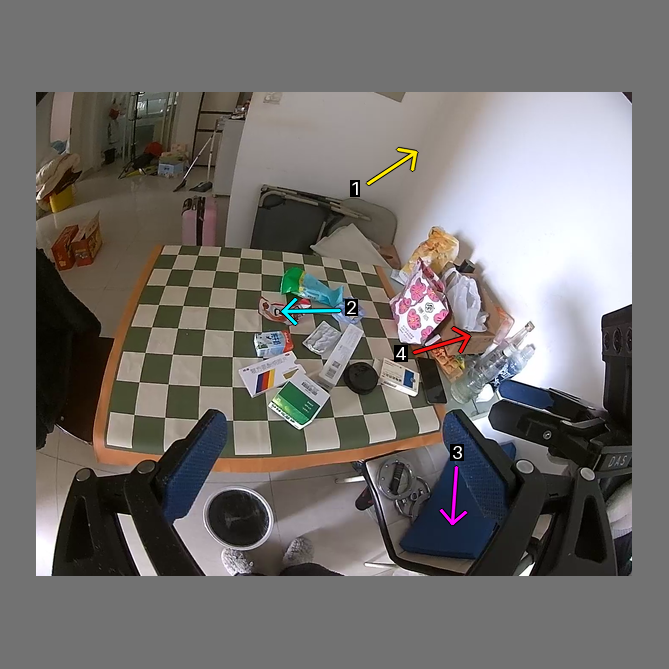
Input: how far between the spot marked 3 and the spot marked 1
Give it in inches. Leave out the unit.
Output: 69.6
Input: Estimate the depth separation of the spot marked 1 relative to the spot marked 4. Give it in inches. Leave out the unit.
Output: 19.0
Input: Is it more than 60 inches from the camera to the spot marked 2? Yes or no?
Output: No
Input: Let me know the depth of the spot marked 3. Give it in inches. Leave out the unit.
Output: 23.4
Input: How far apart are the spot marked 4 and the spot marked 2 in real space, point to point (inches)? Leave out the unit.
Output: 21.9
